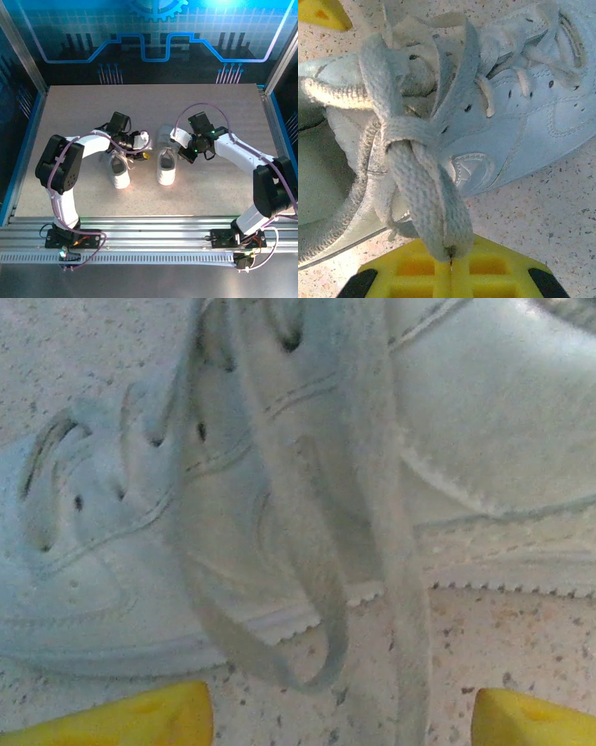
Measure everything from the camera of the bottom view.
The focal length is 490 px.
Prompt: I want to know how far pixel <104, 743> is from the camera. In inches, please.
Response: 2.9 in

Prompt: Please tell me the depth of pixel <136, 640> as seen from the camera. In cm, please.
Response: 13.0 cm

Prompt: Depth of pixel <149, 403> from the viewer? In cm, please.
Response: 9.9 cm

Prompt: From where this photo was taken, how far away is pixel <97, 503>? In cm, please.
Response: 10.8 cm

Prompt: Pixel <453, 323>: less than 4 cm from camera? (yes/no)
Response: no

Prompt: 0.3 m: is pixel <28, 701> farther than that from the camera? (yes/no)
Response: no

